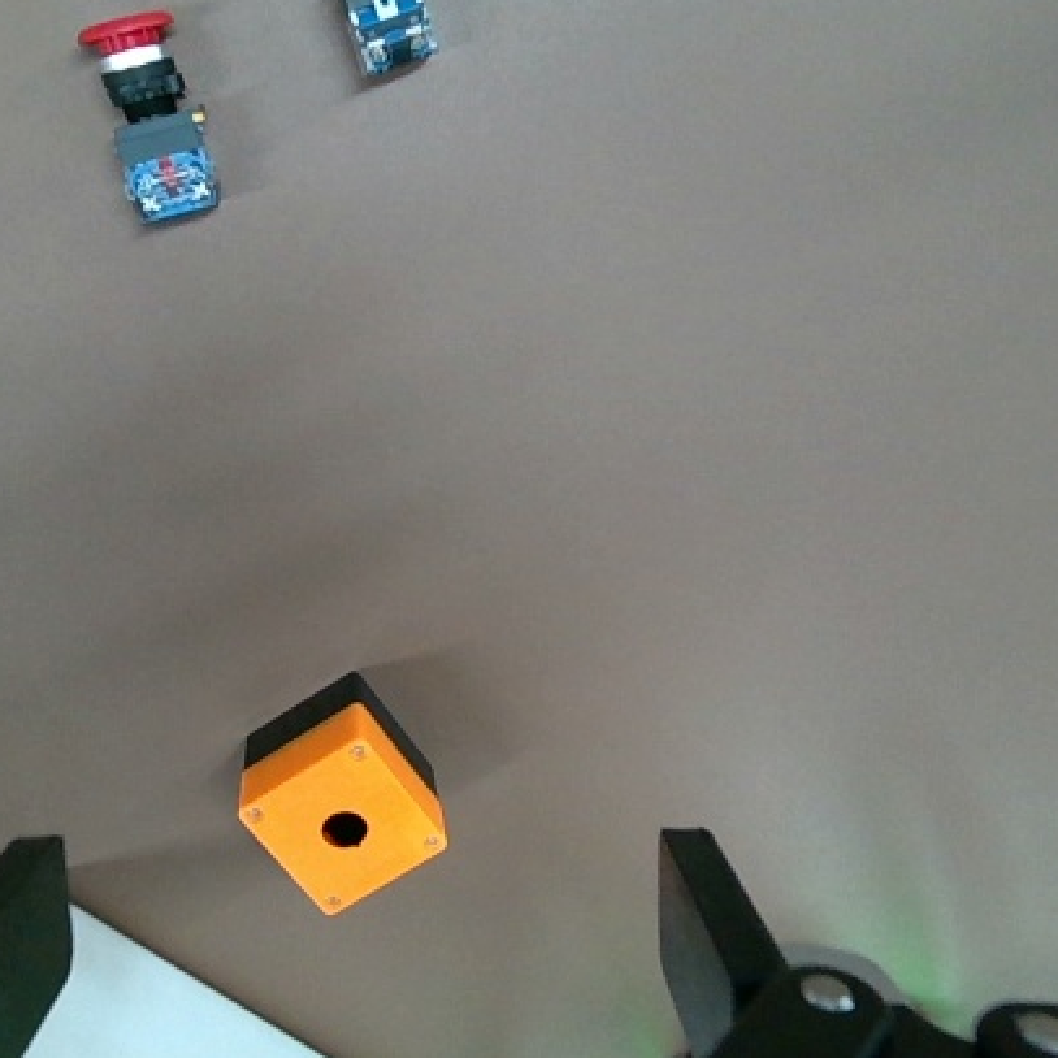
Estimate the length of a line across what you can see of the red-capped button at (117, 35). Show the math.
Actual size ~ 3.5 cm
Edges: (84, 44), (173, 22)
Size in the image = sqrt((173 - 84)**2 + (44 - 22)**2) = 92 px
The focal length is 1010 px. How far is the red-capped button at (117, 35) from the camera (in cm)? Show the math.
Depth = focal length * actual size / size in the image = 1010 * 3.5 / 92 = 38.4 cm
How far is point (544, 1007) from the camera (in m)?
0.614
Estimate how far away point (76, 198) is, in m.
0.428
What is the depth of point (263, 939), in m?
0.571
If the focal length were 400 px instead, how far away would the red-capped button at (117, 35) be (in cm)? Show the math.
Depth = focal length * actual size / size in the image = 400 * 3.5 / 92 = 15.2 cm
